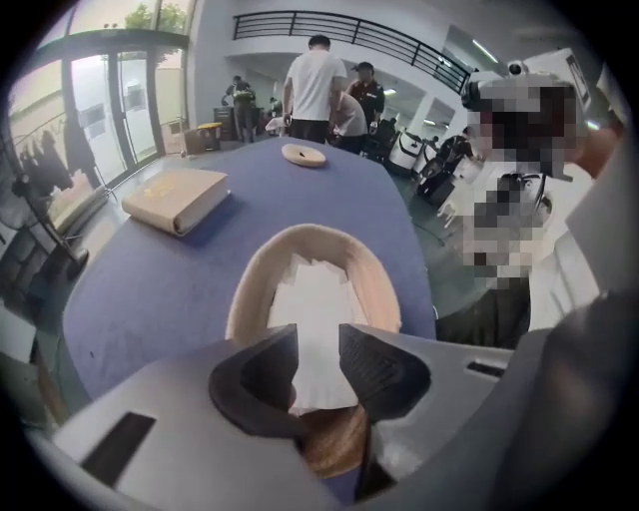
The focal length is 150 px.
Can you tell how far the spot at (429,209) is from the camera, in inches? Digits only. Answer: 93.9
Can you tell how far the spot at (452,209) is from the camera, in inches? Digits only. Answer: 84.3
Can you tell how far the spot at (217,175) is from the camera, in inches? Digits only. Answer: 10.4
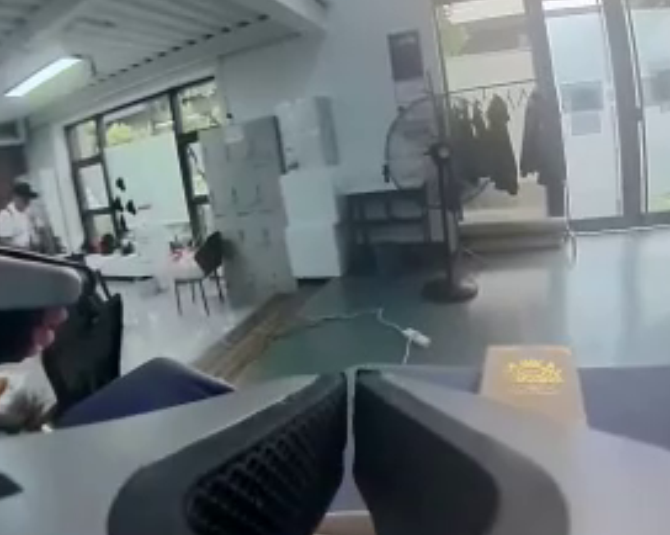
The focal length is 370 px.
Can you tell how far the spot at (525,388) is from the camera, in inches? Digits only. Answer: 23.1
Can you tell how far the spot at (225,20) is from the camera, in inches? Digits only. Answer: 117.2
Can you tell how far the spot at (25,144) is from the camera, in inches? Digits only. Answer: 182.3
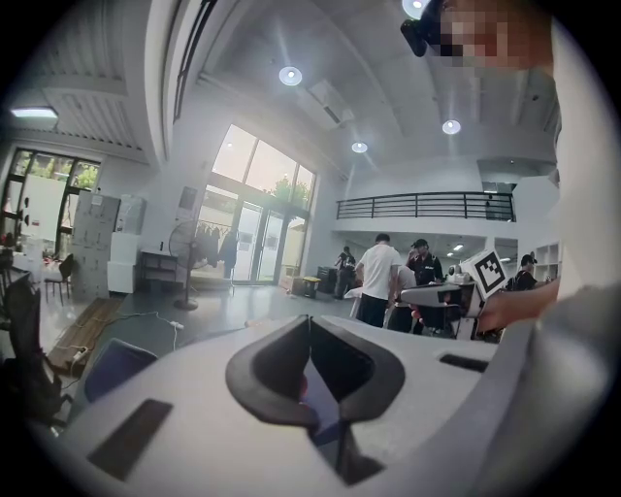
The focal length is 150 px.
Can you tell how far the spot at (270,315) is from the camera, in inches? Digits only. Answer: 99.3
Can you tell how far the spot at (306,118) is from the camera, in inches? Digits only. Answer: 140.4
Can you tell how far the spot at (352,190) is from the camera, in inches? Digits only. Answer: 224.9
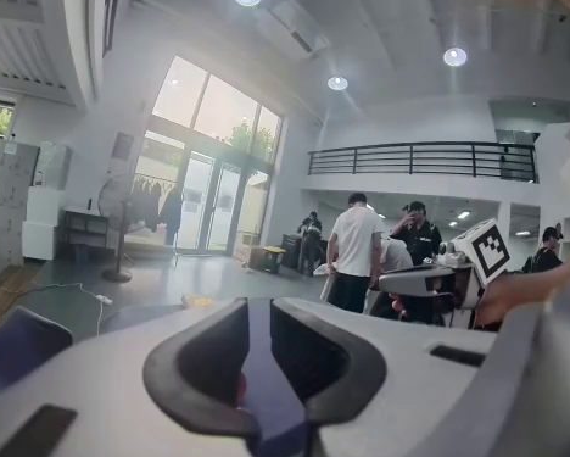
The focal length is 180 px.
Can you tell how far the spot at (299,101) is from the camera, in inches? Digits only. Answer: 180.4
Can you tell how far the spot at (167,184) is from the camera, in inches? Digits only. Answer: 117.1
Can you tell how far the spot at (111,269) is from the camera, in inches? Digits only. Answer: 75.3
